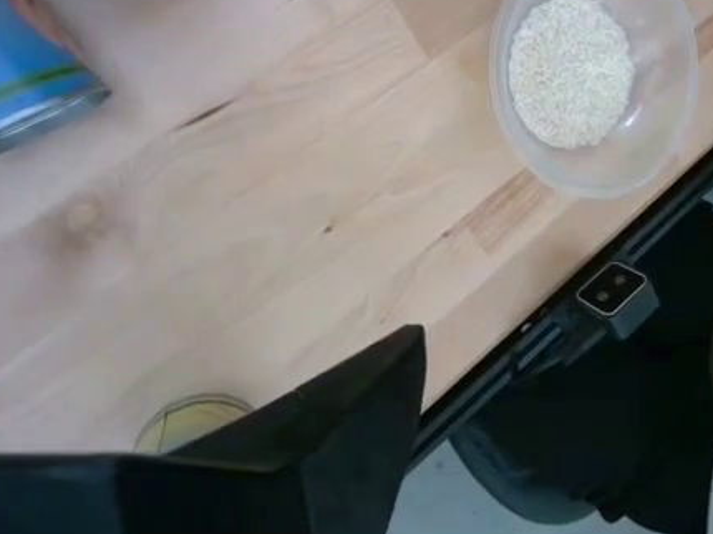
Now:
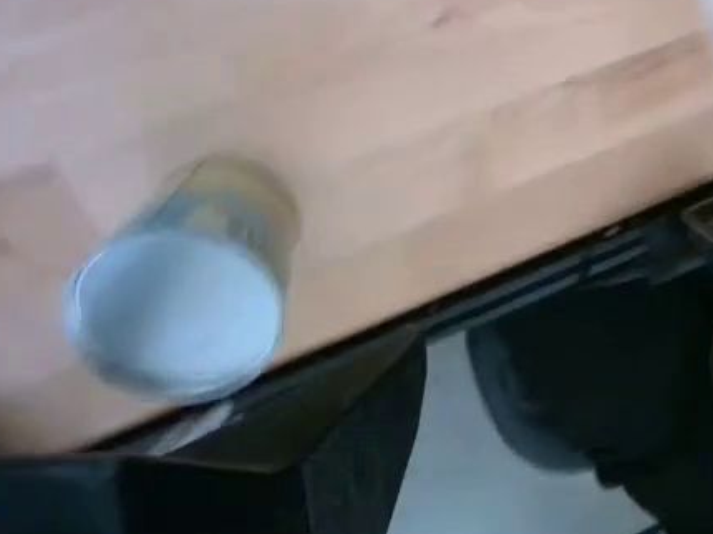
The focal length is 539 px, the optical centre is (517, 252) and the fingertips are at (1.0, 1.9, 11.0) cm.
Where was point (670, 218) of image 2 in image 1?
[569, 300]
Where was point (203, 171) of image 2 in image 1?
[171, 416]
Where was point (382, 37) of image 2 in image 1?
[285, 260]
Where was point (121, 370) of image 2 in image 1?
out of view
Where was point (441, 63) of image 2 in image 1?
[340, 258]
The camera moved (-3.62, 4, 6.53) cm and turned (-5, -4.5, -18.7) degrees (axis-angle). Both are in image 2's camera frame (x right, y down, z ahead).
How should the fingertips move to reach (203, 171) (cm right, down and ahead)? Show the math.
In image 1: (171, 416)
Lens distortion: small
Corrected for the turn = (171, 416) rotated by (5, 4.5, 18.7) degrees = (207, 255)
Parallax in y = 255 − 171 = 84 px
Pixels from centre = 255 − 252 = 3 px
Depth = (focal length × move down − pixels from centre × move ahead) / parallax = (539 × 4 − 3 × 6.53) / 84 = (2156 − 19.59) / 84 = 2136.41 / 84 = 25.4 cm
Right of the camera ≈ -14.9 cm
Down from the camera ≈ -3.9 cm
From the fingertips = (right, down, depth) − fingertips = (-14.9, -3.9, 25.4) − (1.0, 1.9, 11.0) = (-15.9, -5.8, 14.4) cm
Would closing now pinch that exact spot? no
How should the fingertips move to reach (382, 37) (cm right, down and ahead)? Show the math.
In image 1: (285, 260)
Lens distortion: small
Corrected for the turn = (285, 260) rotated by (5, 4.5, 18.7) degrees = (348, 148)
Parallax in y = 148 − 37 = 111 px
Pixels from centre = 148 − 252 = -104 px
Depth = (focal length × move down − pixels from centre × move ahead) / parallax = (539 × 4 − (-104) × 6.53) / 111 = (2156 − (-679.12)) / 111 = 2835.12 / 111 = 25.5 cm
Right of the camera = (x − centre x) × depth / focal length = (382 − 517) × 25.5 / 539 = -6.4 cm
Down from the camera = (y − centre y) × depth / focal length = (37 − 252) × 25.5 / 539 = -10.2 cm
From the fingertips = (right, down, depth) − fingertips = (-6.4, -10.2, 25.5) − (1.0, 1.9, 11.0) = (-7.4, -12.1, 14.5) cm
Would closing now pinch that exact spot? no
